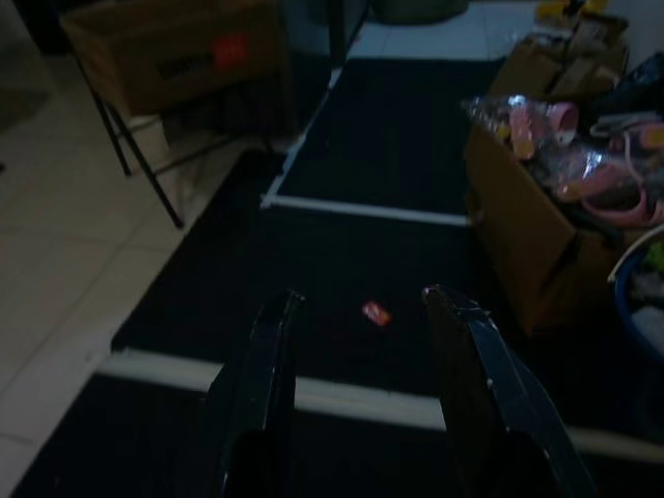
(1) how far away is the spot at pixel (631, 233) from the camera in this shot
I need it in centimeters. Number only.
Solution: 71
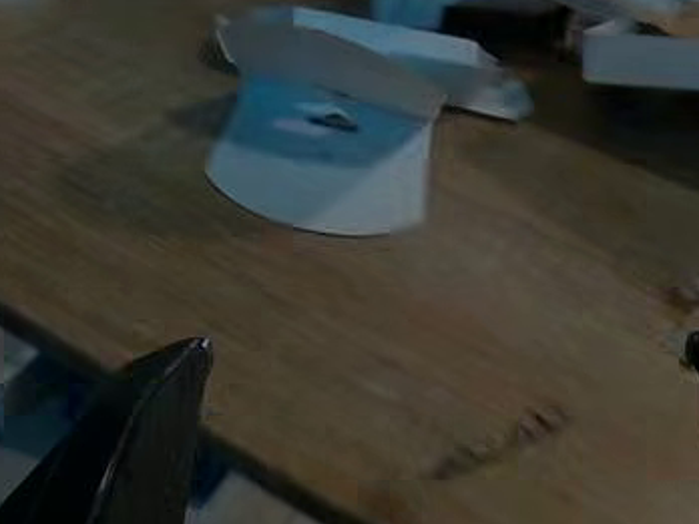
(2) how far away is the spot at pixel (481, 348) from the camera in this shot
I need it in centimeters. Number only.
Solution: 25
